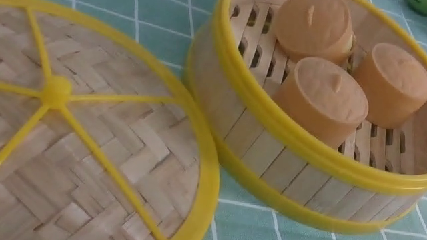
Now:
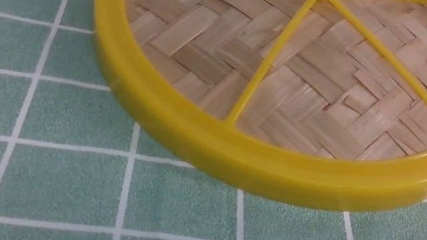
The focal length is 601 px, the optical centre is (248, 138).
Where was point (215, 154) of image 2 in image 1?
out of view
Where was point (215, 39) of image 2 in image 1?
out of view
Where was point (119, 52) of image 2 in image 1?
out of view
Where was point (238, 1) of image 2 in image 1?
out of view
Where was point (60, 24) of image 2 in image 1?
out of view
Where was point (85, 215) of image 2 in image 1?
out of view
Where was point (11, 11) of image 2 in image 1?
out of view
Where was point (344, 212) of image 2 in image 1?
out of view
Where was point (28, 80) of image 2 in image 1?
out of view
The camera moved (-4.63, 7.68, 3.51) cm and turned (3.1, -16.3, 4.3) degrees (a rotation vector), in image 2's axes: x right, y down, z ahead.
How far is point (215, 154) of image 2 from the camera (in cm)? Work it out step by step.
In image 1: out of view, so can't triangulate
Estimated depth: about 24.6 cm
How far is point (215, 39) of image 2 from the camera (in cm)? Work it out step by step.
In image 1: out of view, so can't triangulate
Estimated depth: about 28.0 cm
